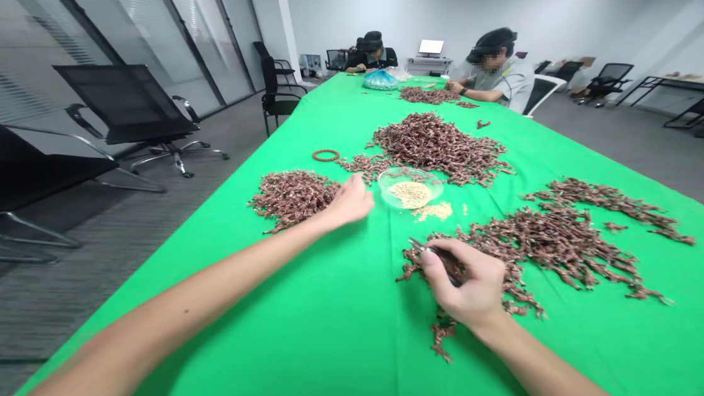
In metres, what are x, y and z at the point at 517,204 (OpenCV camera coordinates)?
(0.394, 0.022, 0.452)

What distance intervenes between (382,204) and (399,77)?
1.83 metres

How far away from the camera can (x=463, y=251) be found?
8.70 inches

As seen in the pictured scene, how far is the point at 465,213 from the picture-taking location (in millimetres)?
430

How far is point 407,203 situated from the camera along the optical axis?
1.442 feet

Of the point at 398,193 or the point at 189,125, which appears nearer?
the point at 398,193

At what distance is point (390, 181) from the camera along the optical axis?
505 mm

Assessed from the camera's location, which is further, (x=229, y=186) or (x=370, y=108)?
(x=370, y=108)

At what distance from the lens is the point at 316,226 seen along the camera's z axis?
0.29 metres

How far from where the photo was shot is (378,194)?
18.42 inches

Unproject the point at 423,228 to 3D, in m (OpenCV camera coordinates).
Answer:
(0.144, 0.080, 0.396)

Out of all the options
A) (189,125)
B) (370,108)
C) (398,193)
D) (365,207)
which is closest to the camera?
(365,207)

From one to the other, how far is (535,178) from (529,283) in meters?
0.41

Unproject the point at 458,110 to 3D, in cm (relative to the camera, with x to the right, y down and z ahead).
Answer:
(59.1, -64.0, 102.0)

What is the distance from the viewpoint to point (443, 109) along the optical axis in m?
1.04

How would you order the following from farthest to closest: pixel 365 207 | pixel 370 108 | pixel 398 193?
pixel 370 108 → pixel 398 193 → pixel 365 207

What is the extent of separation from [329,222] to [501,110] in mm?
1387

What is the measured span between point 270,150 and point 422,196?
0.49 metres

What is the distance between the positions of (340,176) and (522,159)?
2.028 feet

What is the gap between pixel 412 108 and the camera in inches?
41.30

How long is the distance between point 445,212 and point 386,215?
0.442 feet

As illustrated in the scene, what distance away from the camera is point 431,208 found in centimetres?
44.0
